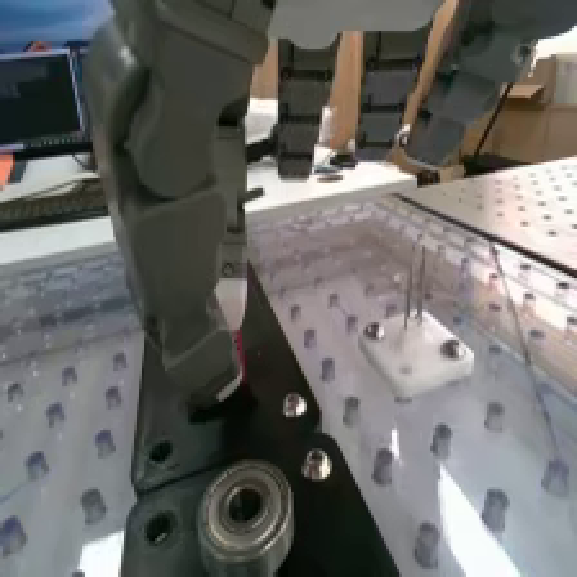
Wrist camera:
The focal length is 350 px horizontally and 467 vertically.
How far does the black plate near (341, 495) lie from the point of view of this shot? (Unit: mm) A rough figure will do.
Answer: 105
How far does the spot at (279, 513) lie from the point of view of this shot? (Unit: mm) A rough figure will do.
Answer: 86
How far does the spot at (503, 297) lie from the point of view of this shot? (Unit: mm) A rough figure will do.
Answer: 204
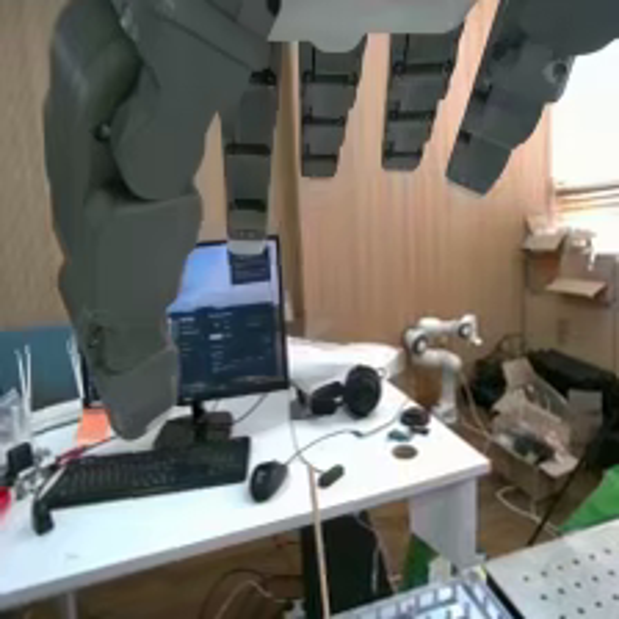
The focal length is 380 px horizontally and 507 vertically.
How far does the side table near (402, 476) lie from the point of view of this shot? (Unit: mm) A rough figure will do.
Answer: 792
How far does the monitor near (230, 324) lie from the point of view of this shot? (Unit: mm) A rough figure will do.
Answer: 1039
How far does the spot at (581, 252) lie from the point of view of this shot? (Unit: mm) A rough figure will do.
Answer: 2755
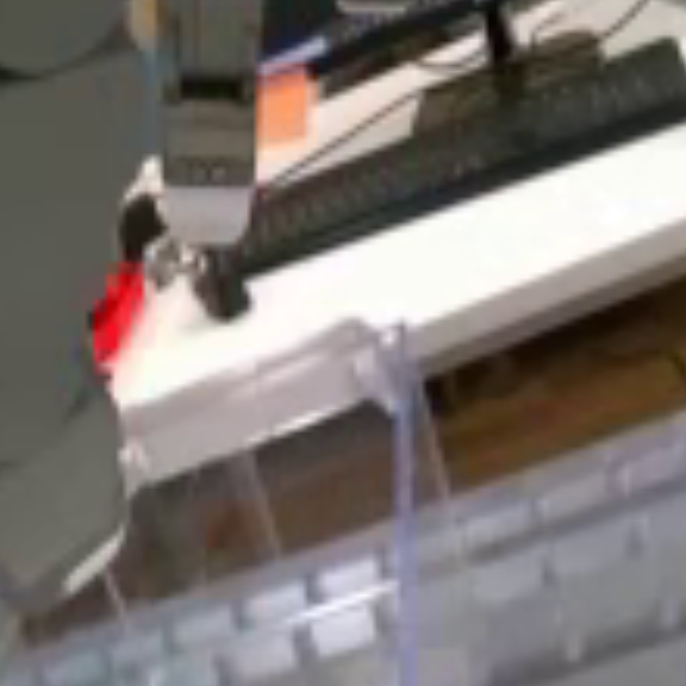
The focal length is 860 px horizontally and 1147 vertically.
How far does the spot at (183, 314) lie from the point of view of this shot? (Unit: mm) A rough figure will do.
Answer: 756
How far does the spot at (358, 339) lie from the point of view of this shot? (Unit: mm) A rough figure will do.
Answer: 235
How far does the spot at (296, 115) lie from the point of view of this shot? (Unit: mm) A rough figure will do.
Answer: 884
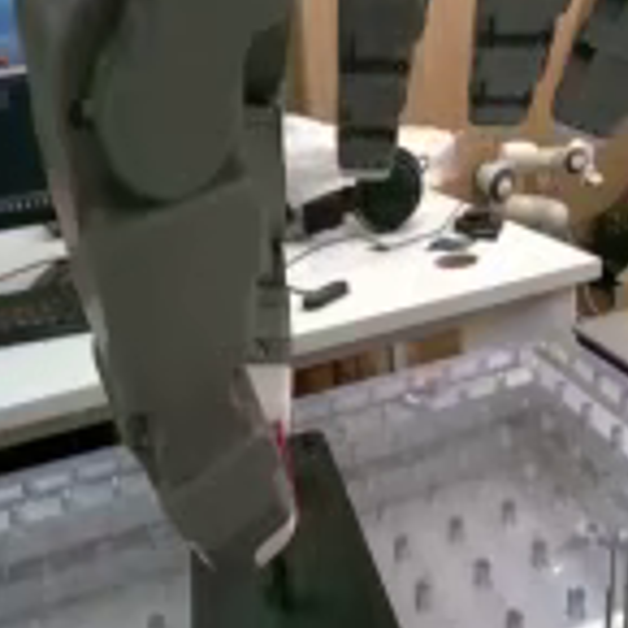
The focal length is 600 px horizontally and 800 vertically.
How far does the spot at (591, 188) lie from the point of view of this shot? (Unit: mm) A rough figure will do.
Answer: 2863
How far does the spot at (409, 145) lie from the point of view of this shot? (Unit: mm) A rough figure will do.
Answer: 1094
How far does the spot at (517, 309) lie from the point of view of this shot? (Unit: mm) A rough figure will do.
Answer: 722
